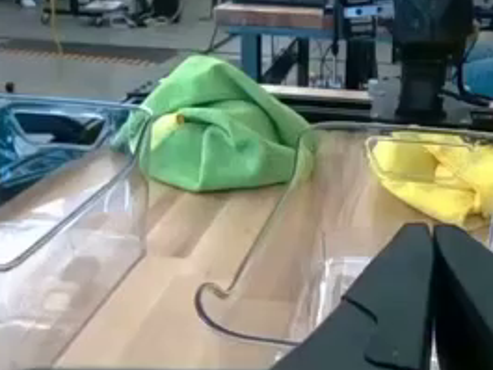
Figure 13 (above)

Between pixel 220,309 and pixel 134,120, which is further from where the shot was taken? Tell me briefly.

I think pixel 134,120.

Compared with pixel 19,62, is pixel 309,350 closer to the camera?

yes

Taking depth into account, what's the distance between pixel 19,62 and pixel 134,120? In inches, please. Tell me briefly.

roughly 143.4 in

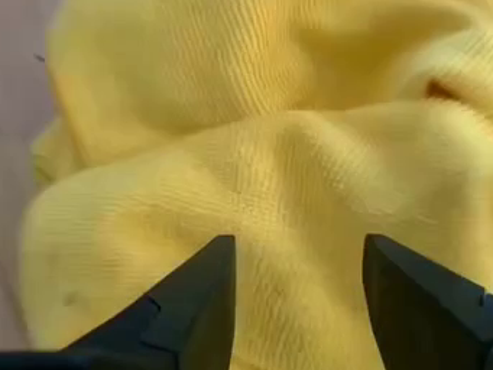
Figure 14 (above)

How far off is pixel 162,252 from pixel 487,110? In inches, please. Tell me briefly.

Looks like 3.8 in.

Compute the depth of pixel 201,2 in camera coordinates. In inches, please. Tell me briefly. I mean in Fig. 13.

186.6 in, roughly.

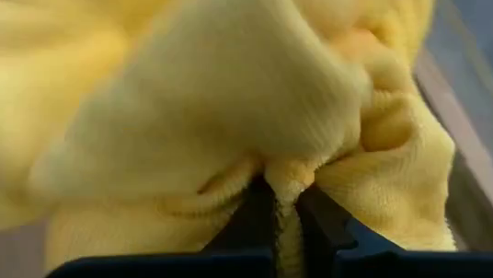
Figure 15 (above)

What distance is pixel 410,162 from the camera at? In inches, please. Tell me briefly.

Maybe 3.6 in.

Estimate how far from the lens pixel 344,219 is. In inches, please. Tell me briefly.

It's about 2.8 in away.

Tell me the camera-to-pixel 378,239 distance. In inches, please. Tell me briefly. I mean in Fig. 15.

Close to 2.5 in.

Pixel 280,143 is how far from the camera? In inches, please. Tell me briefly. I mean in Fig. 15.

Close to 3.4 in.

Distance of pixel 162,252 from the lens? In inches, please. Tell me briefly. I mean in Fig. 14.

That's 5.4 in.

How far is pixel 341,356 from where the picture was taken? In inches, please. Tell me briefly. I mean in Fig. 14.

Estimated at 5.1 in.

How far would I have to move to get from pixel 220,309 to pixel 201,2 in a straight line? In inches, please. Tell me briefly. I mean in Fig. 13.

I'd say 180.4 in.

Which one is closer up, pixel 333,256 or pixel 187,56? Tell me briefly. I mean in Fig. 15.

Pixel 333,256 is closer.

